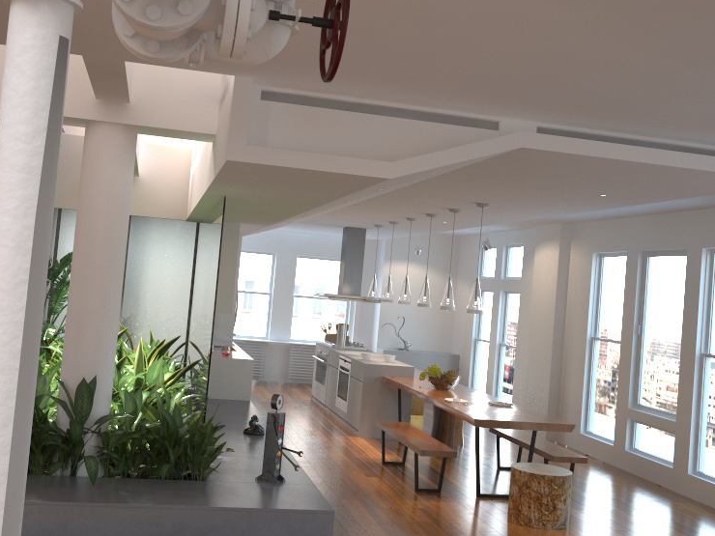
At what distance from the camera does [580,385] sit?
10249mm

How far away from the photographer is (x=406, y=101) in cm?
467

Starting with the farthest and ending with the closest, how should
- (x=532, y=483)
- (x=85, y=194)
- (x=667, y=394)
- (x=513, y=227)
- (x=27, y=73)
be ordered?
(x=513, y=227) > (x=667, y=394) > (x=532, y=483) > (x=85, y=194) > (x=27, y=73)

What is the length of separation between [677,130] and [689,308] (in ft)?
12.9

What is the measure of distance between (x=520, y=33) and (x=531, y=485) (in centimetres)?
413

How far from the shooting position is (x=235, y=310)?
460 inches

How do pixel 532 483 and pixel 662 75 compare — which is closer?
pixel 662 75

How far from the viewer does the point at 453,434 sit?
9.74 metres

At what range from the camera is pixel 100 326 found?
17.5ft

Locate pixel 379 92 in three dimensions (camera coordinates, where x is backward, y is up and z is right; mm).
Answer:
(-4498, 928, 114)

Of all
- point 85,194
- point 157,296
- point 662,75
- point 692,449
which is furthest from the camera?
point 157,296

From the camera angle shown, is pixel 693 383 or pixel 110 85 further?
pixel 693 383

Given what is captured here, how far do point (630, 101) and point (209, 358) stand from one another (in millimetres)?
3476

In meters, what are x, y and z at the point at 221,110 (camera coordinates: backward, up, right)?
(-5.16, 0.96, -0.82)

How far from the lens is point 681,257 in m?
8.65

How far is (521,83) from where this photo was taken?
13.4 ft

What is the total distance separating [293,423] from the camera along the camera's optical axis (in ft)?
33.7

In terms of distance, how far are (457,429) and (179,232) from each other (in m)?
3.86

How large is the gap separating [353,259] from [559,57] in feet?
27.8

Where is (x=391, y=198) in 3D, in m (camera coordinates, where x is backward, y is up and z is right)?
(-7.91, 0.64, 0.32)

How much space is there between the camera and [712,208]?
8.11m

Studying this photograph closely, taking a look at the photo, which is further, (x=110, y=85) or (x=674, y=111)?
(x=110, y=85)

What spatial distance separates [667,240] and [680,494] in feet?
8.13
